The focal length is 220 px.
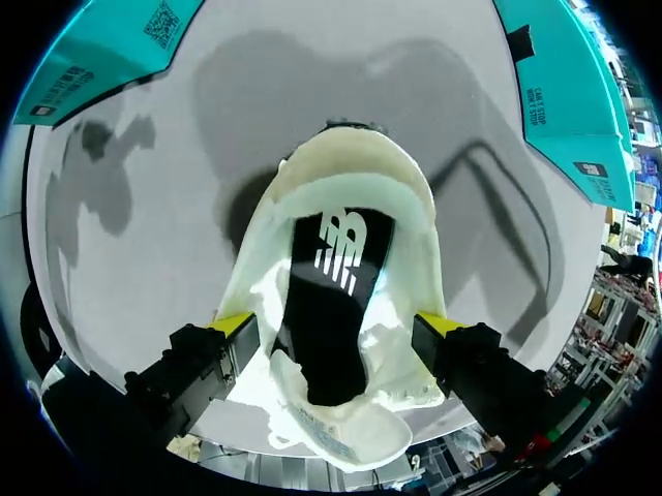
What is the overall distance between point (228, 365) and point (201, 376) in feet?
0.06

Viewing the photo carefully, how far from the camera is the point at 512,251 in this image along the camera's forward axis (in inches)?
8.04

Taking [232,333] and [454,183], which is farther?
[454,183]

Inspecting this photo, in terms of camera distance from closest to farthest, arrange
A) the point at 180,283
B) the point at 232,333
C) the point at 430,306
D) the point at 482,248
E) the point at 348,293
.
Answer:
1. the point at 232,333
2. the point at 430,306
3. the point at 348,293
4. the point at 180,283
5. the point at 482,248

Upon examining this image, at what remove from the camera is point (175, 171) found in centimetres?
14.6

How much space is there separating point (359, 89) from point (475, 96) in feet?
0.42

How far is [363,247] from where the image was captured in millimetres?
130

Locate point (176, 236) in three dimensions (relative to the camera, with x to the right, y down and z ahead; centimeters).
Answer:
(-14.3, -0.2, 15.9)

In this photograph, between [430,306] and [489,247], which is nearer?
[430,306]

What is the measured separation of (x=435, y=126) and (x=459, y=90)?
2.29 inches

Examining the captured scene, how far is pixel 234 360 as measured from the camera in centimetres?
7.3

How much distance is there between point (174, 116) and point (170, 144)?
2.7cm

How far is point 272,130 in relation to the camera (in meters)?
0.15

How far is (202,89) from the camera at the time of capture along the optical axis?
0.432ft

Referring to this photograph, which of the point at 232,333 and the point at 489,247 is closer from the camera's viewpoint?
the point at 232,333

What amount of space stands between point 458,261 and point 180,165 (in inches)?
10.83

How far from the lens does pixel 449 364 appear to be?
0.212 feet

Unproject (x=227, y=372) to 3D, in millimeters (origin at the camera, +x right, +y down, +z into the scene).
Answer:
(-42, 52, 66)

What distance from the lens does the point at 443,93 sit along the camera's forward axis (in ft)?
0.51

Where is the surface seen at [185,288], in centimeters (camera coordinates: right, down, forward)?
(-14.4, 4.9, 17.1)

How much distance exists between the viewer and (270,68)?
0.14 meters

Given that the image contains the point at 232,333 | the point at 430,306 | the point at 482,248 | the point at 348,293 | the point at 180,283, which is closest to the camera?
the point at 232,333

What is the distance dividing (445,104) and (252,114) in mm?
169
